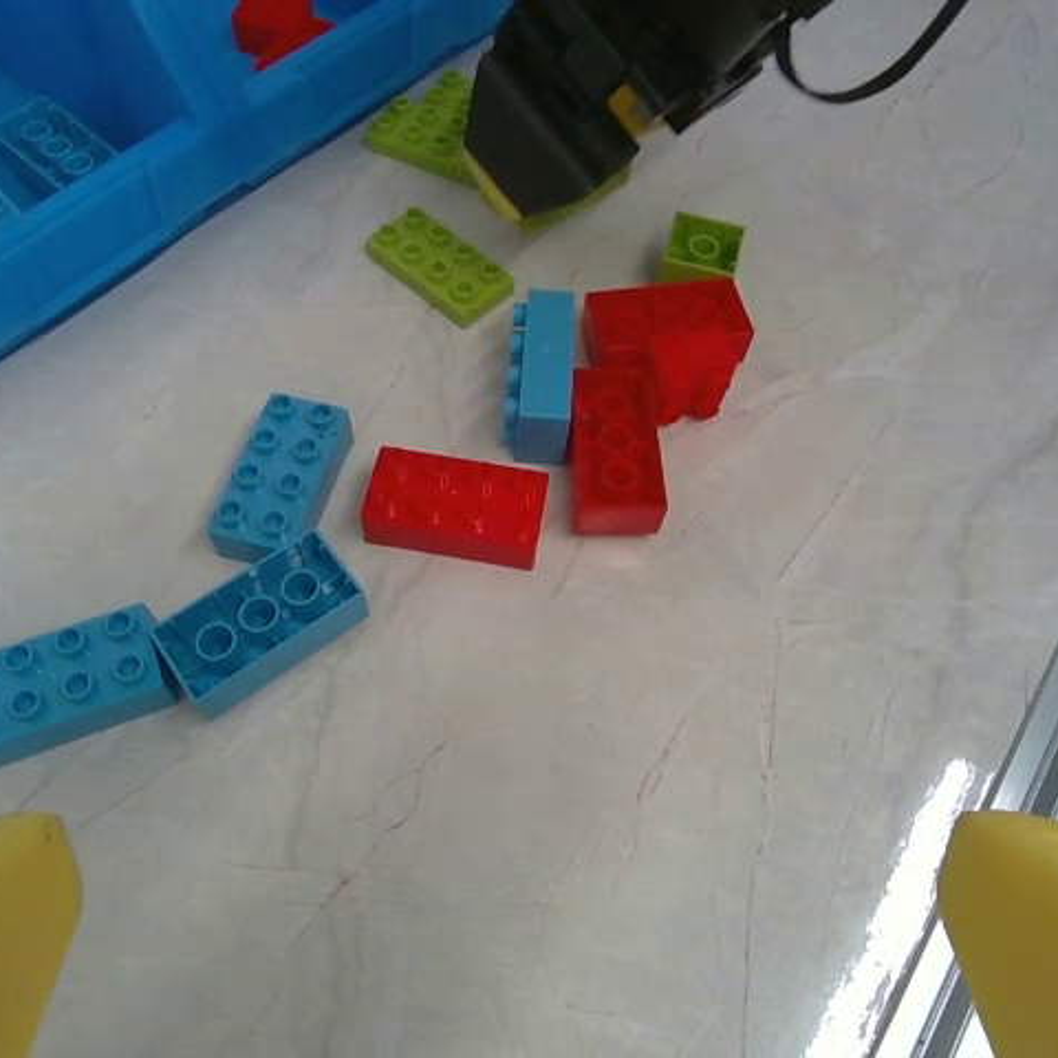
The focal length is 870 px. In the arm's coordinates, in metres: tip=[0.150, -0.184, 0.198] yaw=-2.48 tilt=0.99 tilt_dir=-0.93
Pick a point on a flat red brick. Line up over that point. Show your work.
Flat red brick: at (452, 505)
Going straight down, the gripper lands at: (483, 976)
Gap right in the image: about -0.012 m
Gap up in the image: about 0.149 m
Image right, in the arm's axes = (cos(yaw), sin(yaw)) = (cos(-2.48), sin(-2.48)) = (-0.789, -0.614)
Image up, in the arm's axes = (-sin(yaw), cos(yaw)) = (0.614, -0.789)
Move = gap right * image right + gap up * image up = -0.012 * (-0.789, -0.614) + 0.149 * (0.614, -0.789) = (0.101, -0.110) m
Target = tip + move = (0.150, -0.184) + (0.101, -0.110) = (0.251, -0.294) m
Length of the move = sqrt(0.101^2 + (-0.110)^2) = 0.149 m
Lined up to begin with (within 0.02 m)? 0.149 >= 0.02, so no
